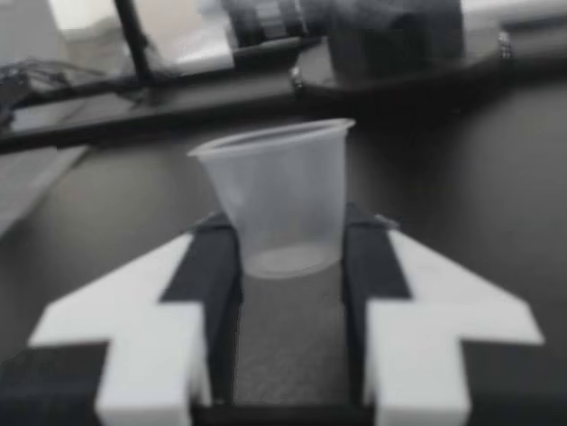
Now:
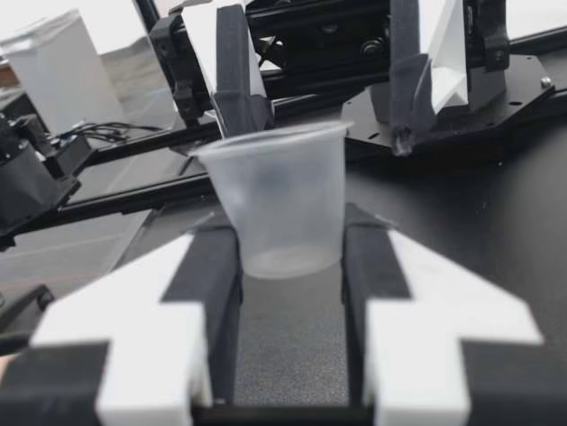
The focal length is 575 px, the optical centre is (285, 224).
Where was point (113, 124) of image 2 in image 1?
[56, 63]
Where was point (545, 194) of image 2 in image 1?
[496, 140]
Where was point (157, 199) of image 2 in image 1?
[95, 134]
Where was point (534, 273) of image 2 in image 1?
[479, 206]
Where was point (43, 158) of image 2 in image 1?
out of view
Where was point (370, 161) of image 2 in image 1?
[323, 109]
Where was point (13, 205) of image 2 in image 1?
out of view
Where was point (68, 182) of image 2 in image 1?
[3, 113]
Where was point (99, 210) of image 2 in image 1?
[32, 143]
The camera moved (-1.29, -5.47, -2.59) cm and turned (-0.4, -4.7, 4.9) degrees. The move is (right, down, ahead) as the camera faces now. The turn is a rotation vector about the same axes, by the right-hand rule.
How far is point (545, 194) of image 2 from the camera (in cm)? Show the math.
In image 1: (496, 140)
Lens distortion: small
Corrected for the turn = (496, 140) rotated by (0.4, 4.7, -4.9) degrees = (543, 113)
Shift in y = 113 - 194 = -81 px
Pixels from centre = 113 - 224 = -111 px
Depth = (focal length · move down - pixels from centre · move ahead) / shift = (575 · (-5.47) - (-111) · (-2.59)) / (-81) = (-3145.25 - 287.49) / (-81) = -3432.74 / (-81) = 42.4 cm
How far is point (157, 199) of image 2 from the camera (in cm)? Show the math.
In image 1: (95, 134)
Lens distortion: small
Corrected for the turn = (95, 134) rotated by (0.4, 4.7, -4.9) degrees = (139, 146)
Shift in y = 146 - 199 = -53 px
Pixels from centre = 146 - 224 = -78 px
Depth = (focal length · move down - pixels from centre · move ahead) / shift = (575 · (-5.47) - (-78) · (-2.59)) / (-53) = (-3145.25 - 202.02) / (-53) = -3347.27 / (-53) = 63.2 cm
